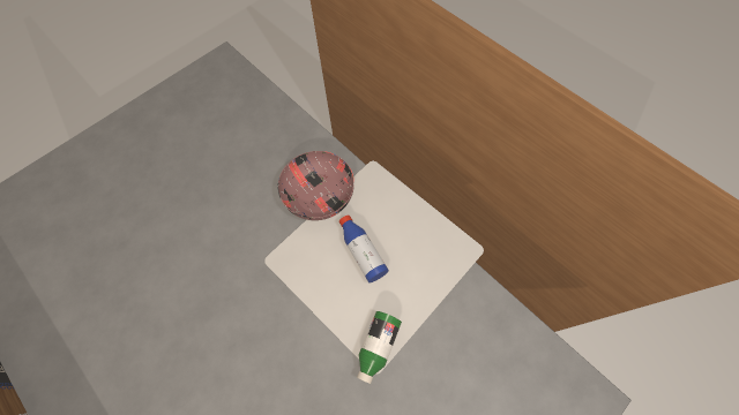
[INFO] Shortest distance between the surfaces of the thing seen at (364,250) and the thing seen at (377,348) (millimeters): 65
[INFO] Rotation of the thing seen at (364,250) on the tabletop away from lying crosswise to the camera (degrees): 60
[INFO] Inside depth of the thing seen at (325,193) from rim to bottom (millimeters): 51
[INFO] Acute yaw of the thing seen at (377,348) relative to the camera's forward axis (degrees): 25
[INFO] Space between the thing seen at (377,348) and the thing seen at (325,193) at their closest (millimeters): 236
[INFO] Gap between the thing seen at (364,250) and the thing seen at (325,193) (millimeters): 14
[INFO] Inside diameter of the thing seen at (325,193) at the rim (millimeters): 177
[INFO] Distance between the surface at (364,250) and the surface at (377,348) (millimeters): 205
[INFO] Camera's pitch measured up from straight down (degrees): 25
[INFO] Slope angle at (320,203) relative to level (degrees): 0
